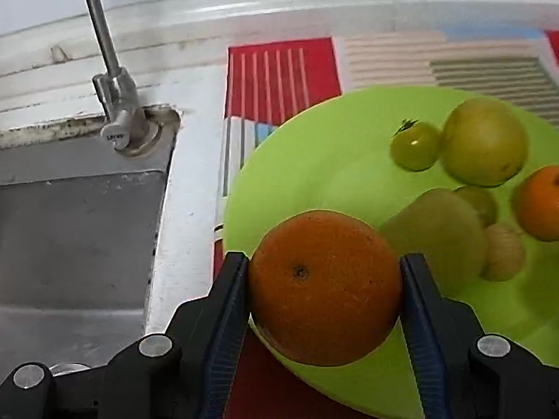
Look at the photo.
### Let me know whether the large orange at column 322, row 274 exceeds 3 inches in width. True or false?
False

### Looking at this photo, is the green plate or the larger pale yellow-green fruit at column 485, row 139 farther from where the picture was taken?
The green plate

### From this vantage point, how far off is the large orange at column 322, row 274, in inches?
Around 3.9 inches

